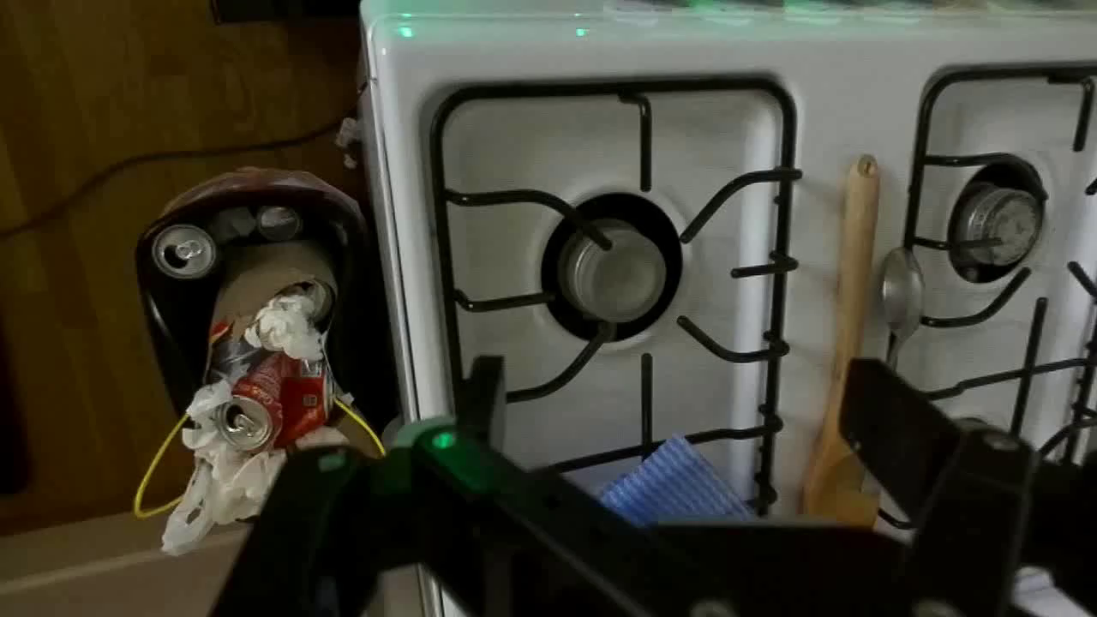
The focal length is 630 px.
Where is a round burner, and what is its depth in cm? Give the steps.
Location: (614, 285)
Endpoints: (611, 193), (611, 322)
Apparent span = 322 - 193 = 129 px
Real span ≈ 8.2 cm
Depth = focal length * real span / apparent span = 630 * 8.2 / 129 = 40.0 cm
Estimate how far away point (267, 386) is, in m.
0.57
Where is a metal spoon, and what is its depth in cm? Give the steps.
Location: (901, 288)
Endpoints: (902, 248), (902, 345)
Apparent span = 345 - 248 = 97 px
Real span ≈ 7.4 cm
Depth = focal length * real span / apparent span = 630 * 7.4 / 97 = 48.1 cm
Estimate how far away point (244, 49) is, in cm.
103.8
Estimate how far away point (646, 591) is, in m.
0.07
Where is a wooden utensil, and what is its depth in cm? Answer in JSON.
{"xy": [836, 502], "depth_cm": 49.0}
